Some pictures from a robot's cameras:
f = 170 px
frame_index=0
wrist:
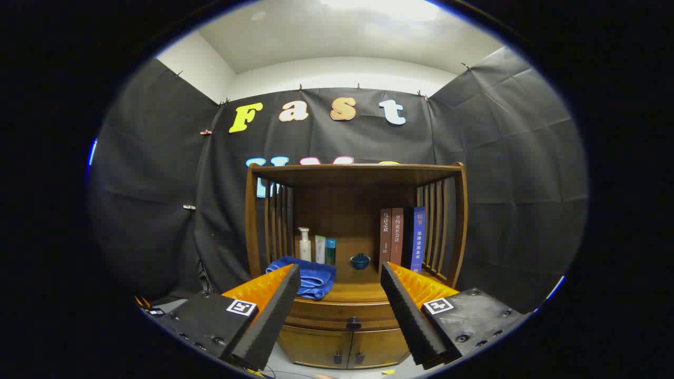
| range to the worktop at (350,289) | 431 millimeters |
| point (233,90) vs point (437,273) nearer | point (437,273) |
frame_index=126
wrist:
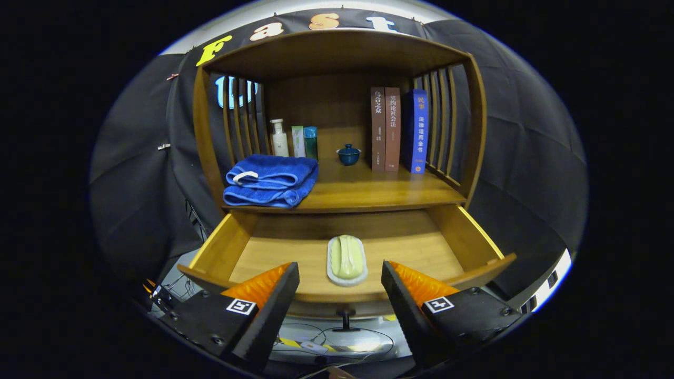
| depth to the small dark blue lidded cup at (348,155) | 475 millimeters |
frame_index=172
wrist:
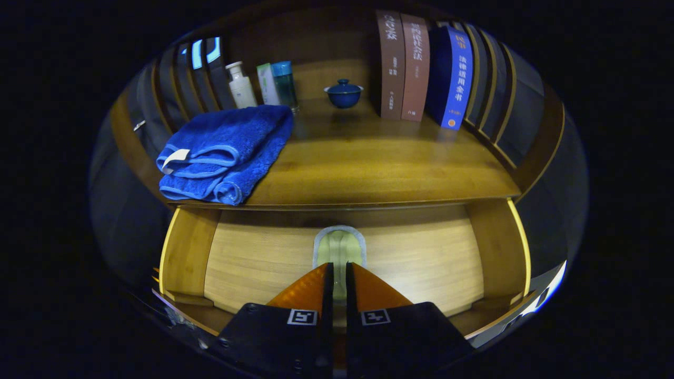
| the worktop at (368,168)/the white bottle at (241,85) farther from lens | the white bottle |
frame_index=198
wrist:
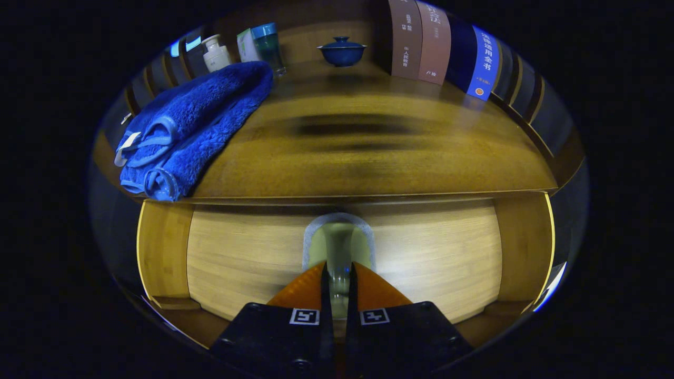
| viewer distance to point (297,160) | 92 millimeters |
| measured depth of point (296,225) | 197 millimeters |
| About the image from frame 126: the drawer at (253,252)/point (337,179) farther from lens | point (337,179) |
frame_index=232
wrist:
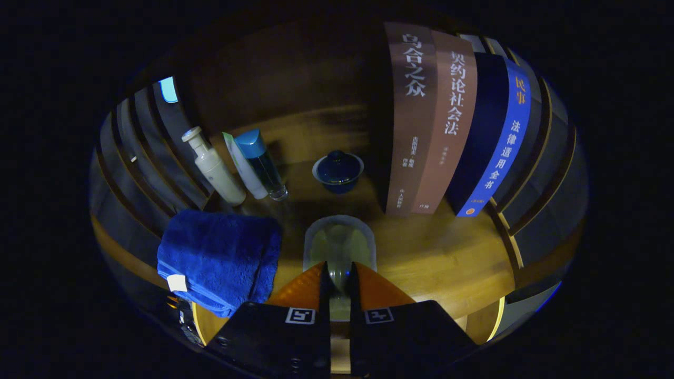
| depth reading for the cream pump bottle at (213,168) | 215 millimeters |
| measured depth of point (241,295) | 122 millimeters |
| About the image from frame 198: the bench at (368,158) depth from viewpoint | 90 millimeters |
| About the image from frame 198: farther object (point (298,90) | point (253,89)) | point (298,90) |
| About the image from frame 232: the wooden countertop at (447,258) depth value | 173 millimeters |
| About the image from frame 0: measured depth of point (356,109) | 1211 millimeters |
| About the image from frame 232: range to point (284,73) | 195 millimeters |
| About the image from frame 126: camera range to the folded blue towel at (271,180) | 314 millimeters |
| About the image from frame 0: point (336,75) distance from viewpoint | 1316 millimeters |
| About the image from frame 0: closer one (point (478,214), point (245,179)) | point (478,214) |
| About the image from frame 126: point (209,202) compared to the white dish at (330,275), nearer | the white dish at (330,275) |
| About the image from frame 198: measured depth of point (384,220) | 194 millimeters |
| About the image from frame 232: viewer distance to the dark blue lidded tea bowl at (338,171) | 234 millimeters |
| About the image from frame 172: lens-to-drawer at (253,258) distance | 238 millimeters |
